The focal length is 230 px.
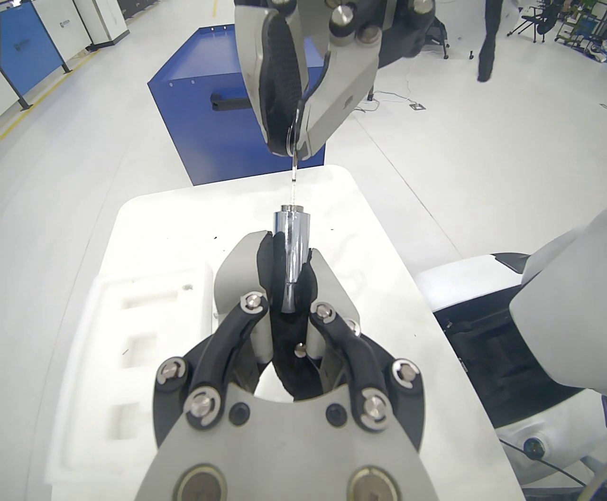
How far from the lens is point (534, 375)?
526 mm

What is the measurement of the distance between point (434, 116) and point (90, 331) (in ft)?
8.95

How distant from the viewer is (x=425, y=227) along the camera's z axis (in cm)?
128.2

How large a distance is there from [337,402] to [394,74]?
11.823 feet

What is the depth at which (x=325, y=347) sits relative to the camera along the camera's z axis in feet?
0.27

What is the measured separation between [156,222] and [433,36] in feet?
16.48

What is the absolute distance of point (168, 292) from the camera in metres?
0.38

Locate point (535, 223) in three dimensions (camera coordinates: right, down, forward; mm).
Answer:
(1476, -186, 1266)

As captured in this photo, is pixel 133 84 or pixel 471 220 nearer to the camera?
pixel 471 220

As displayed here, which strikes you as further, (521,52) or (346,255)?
(521,52)

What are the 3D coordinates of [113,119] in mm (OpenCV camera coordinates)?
(-1799, -1377, 2190)

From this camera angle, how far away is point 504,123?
6.378ft

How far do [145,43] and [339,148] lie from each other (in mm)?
4908

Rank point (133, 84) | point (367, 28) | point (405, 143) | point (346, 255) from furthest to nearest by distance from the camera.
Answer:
point (133, 84) → point (405, 143) → point (346, 255) → point (367, 28)

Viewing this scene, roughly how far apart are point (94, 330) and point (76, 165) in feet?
7.23

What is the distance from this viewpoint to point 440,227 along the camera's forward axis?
1277mm

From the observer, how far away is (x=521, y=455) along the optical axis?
15.78 inches

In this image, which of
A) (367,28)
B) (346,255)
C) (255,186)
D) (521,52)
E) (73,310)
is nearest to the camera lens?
(367,28)

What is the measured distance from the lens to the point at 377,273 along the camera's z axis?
0.42 m

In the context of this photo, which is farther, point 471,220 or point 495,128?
point 495,128

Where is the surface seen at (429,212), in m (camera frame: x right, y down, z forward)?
(0.839, -0.255, 1.347)

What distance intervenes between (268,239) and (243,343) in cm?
5.2

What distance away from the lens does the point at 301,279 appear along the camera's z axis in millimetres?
108
